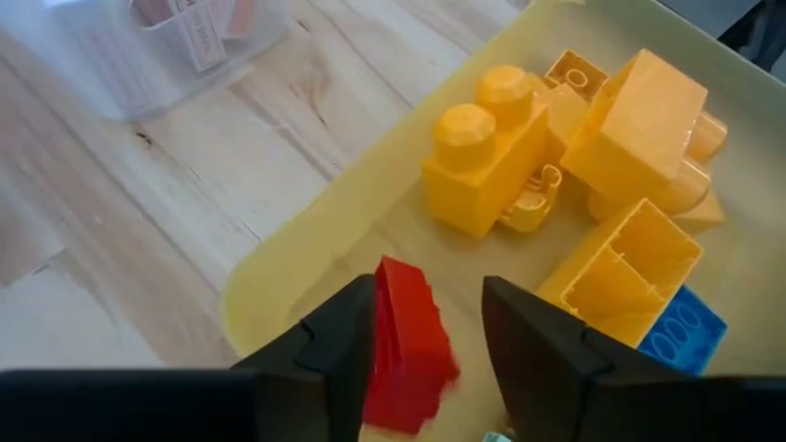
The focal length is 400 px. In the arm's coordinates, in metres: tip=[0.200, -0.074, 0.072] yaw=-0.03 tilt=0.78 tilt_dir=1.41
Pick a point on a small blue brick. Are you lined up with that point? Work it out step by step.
Small blue brick: pixel (683, 338)
Where the gripper would land if lowered vertically: (391, 339)
Offset right in the picture ≈ 0.129 m
Offset up in the picture ≈ -0.001 m
Picture right, in the arm's axes = (cos(yaw), sin(yaw)) = (cos(-0.03), sin(-0.03)) = (1.000, -0.030)
Picture up, in the arm's axes = (-sin(yaw), cos(yaw)) = (0.030, 1.000)
Move = offset right × picture right + offset up × picture up = 0.129 × (1.000, -0.030) + (-0.001) × (0.030, 1.000) = (0.129, -0.005) m
Goal = tip + move = (0.200, -0.074) + (0.129, -0.005) = (0.329, -0.079) m
Length of the move = √(0.129² + (-0.005)²) = 0.129 m
Lined up (within 0.02 m)? 0.129 ≥ 0.02, so no
